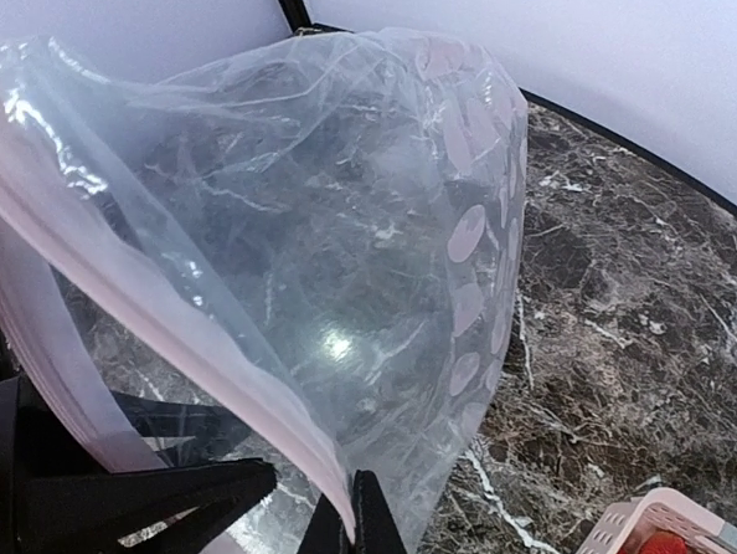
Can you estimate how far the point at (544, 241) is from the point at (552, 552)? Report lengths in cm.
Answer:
26.4cm
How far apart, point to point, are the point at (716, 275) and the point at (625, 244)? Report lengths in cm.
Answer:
10.1cm
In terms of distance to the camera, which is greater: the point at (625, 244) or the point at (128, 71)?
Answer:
the point at (128, 71)
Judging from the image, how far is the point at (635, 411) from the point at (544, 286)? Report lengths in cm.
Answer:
13.4cm
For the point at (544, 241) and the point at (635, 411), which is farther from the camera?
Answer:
the point at (544, 241)
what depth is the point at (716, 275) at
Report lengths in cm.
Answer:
31.1cm
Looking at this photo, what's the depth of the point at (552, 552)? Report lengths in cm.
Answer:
25.3cm
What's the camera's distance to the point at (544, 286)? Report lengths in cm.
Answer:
35.0cm
